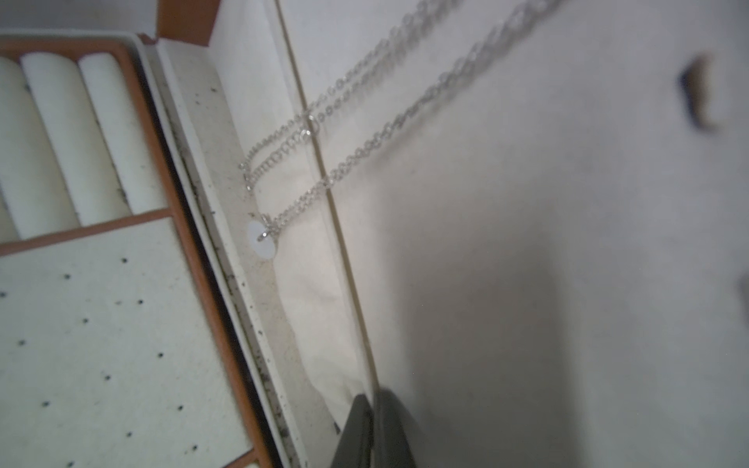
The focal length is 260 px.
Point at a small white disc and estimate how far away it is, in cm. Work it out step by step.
Pixel: (263, 247)
Opposite edges: (248, 222), (272, 258)
Size in the image = √((272 - 248)² + (258 - 222)²) = 43 px
Physical size ≈ 1.8 cm
Distance = focal length × physical size / size in the image = 260 × 1.8 / 43 = 10.9 cm
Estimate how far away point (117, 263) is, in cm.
9.5
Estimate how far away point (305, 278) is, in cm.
10.0
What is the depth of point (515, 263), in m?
0.049
